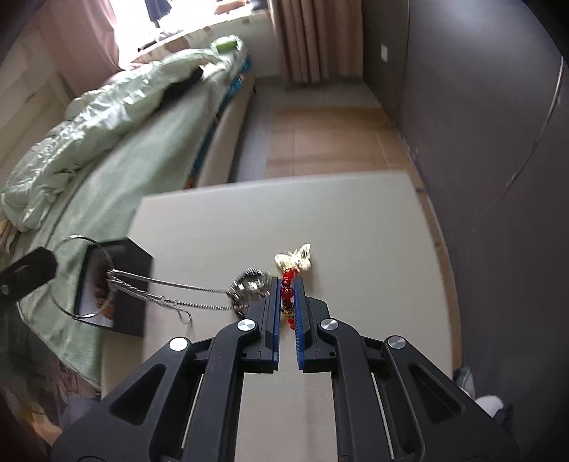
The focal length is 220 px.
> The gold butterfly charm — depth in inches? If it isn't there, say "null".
9.3
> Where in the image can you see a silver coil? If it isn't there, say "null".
<251, 284>
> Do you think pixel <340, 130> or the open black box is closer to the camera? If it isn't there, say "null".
open black box
